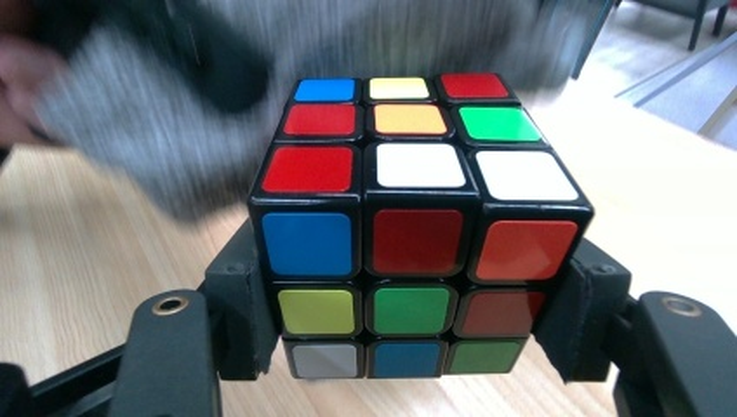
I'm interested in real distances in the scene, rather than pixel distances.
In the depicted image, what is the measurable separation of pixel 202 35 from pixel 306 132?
4.7cm

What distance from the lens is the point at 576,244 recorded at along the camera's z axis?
6.8cm

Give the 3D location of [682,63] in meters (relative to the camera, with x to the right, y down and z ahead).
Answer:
(1.930, -0.895, 2.290)

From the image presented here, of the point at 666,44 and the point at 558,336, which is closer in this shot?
the point at 558,336

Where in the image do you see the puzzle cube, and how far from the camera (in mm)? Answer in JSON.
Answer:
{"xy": [418, 235], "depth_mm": 67}

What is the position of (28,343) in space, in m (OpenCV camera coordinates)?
(-0.182, 0.072, 0.202)

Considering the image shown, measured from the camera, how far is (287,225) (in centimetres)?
6.4

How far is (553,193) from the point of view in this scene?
6.6cm

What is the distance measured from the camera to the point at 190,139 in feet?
0.37

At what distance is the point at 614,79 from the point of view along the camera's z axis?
2.05m

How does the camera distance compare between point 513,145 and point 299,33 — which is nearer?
point 513,145

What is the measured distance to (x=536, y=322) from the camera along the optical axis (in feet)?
0.27

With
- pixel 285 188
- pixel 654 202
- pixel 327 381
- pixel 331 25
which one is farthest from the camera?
pixel 654 202

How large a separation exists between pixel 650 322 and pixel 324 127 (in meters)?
0.07

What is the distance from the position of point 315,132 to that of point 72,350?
8.47 inches

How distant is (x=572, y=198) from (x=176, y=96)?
0.343 feet

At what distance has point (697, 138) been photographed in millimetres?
403

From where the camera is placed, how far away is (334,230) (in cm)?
6.5
